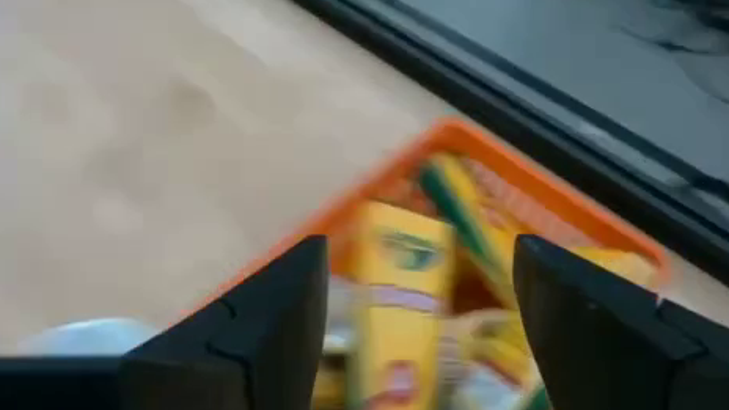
**What is the lateral distance, with direction, from the gripper tips to the orange basket located at <560, 212> in cm? Round it. Write numbers in words.**
right seven centimetres

**Is the small yellow-and-green crayon box located at <406, 241> positioned less than 4 centimetres from the arm's fingertips? Yes or no?**
no

**How far is the orange basket located at <560, 212> in front of your fingers, counting only the gripper's forward direction in cm? Round it. Write numbers in words.**
ten centimetres

